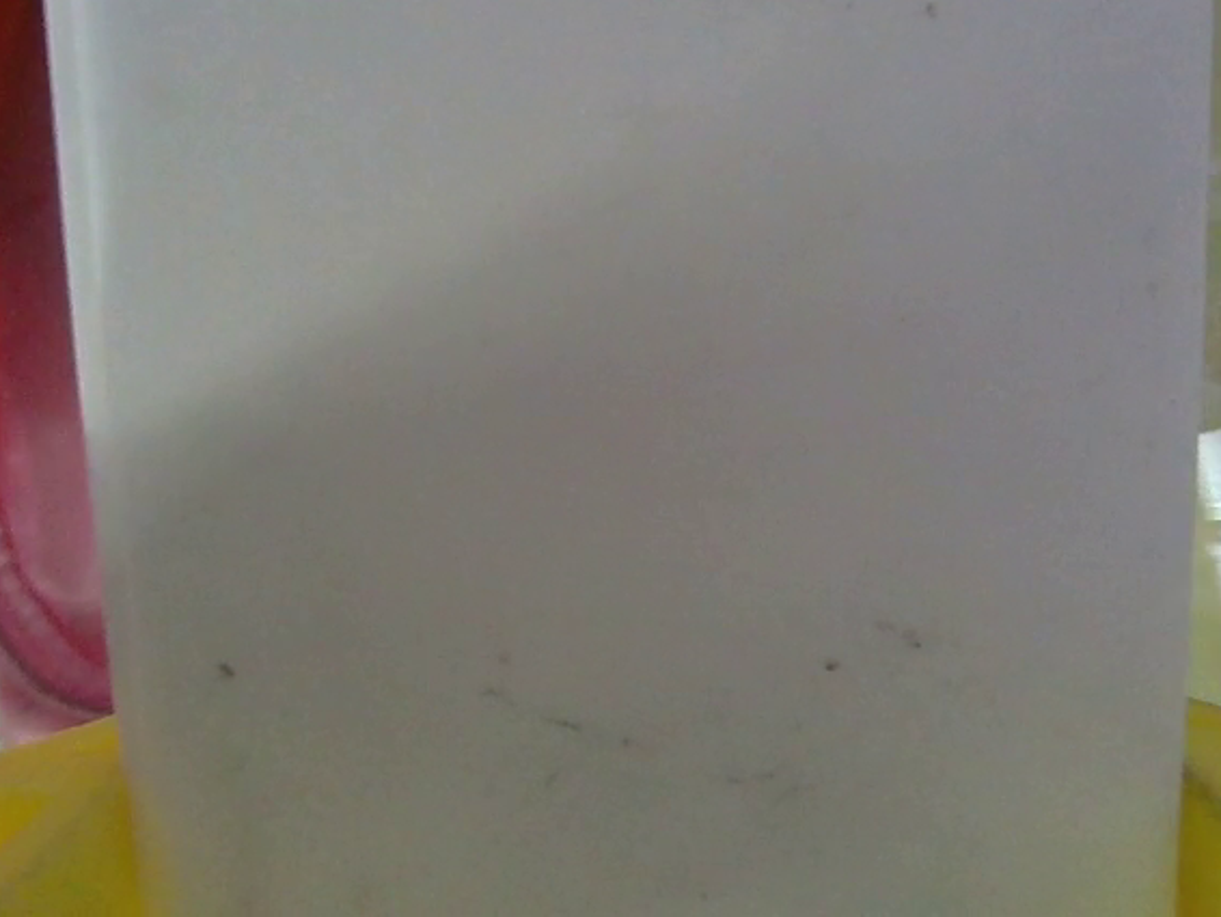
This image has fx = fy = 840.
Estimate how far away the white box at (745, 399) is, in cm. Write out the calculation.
Actual size ~ 8.3 cm
Edges: (83, 399), (1198, 399)
Size in the image = 1198 - 83 = 1115 px
Distance from the camera = focal length * actual size / size in the image = 840 * 8.3 / 1115 = 6.3 cm
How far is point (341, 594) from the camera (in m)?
0.06
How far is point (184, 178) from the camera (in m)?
0.06
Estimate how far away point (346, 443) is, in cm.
6.2
